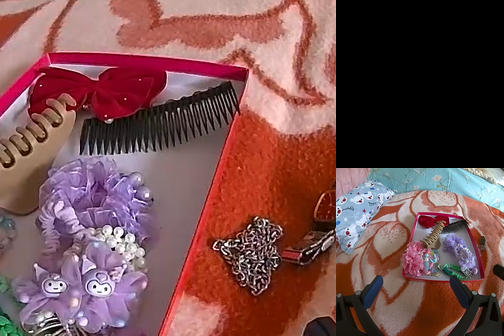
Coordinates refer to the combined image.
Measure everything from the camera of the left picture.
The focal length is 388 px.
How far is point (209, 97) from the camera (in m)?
0.30
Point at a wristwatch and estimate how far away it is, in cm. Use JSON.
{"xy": [329, 219], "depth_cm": 24.3}
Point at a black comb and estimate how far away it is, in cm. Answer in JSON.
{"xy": [162, 124], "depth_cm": 30.8}
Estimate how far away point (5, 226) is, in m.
0.27
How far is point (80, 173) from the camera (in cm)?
25.7
